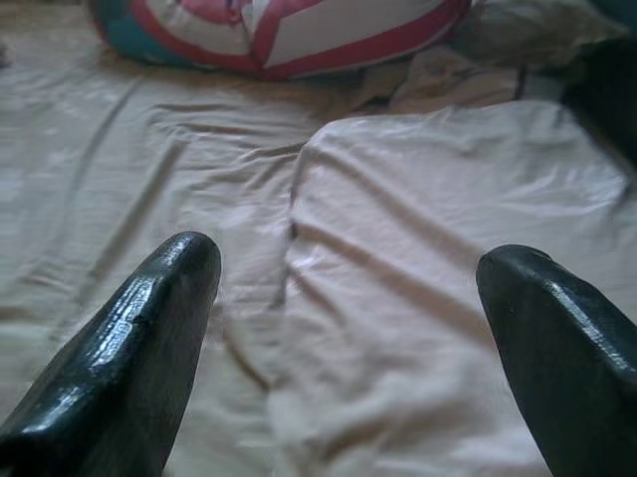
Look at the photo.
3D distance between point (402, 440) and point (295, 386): 87 millimetres
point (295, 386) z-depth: 297 millimetres
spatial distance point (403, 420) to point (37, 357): 370 millimetres
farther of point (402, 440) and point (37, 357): Point (37, 357)
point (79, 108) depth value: 805 millimetres
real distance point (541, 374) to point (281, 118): 733 millimetres
